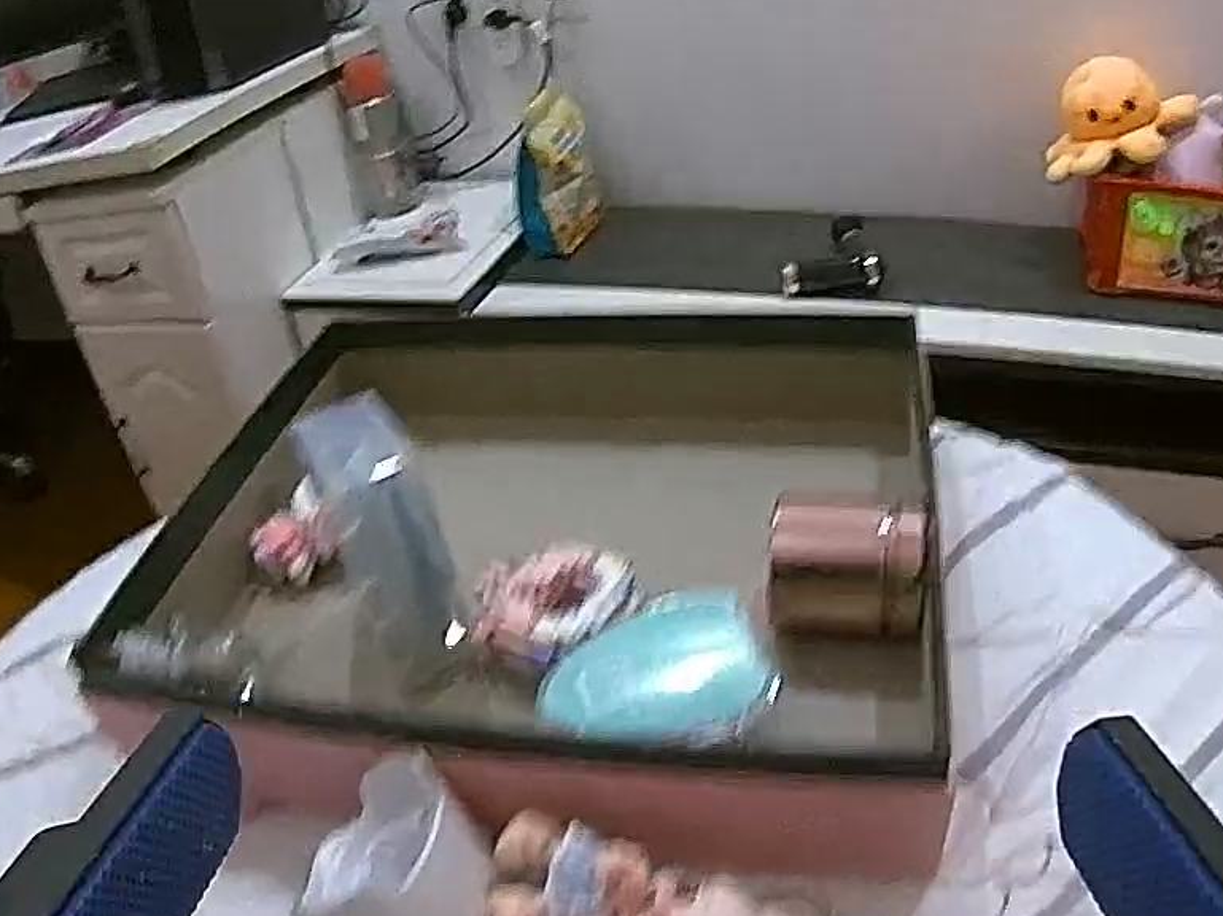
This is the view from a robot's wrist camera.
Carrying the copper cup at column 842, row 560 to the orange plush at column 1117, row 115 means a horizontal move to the right in the frame.
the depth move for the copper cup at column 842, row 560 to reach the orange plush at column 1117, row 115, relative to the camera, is farther
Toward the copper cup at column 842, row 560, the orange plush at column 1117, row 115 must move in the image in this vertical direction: down.
